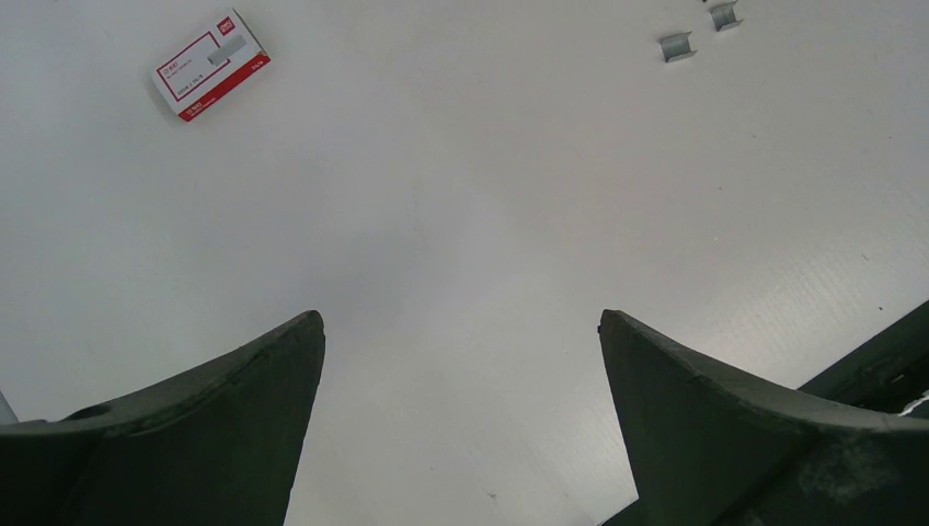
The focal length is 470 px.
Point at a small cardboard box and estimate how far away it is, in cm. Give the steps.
Position in the image: (217, 59)
Edges: (164, 97), (251, 33)
Span in the image = √((251 − 164)² + (97 − 33)²) = 108 px
Physical span ≈ 6.9 cm
Distance = focal length × physical span / span in the image = 470 × 6.9 / 108 = 30.0 cm
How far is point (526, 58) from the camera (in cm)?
29.4
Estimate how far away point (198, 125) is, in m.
0.309
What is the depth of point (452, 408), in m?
0.290
